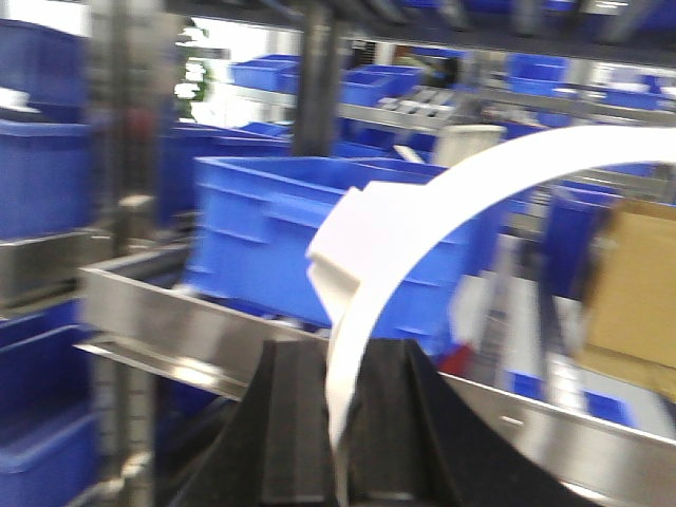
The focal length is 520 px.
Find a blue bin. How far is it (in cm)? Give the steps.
Pixel: (45, 157)
Endpoints: (46, 124), (46, 233)
Size in pixels = 233 - 124 = 109 px
Physical size ≈ 15.3 cm
Distance from the camera = focal length · physical size / size in pixels = 520 · 15.3 / 109 = 73.0 cm
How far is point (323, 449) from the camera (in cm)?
7.9
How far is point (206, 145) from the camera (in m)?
1.031
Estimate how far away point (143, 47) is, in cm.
67.6
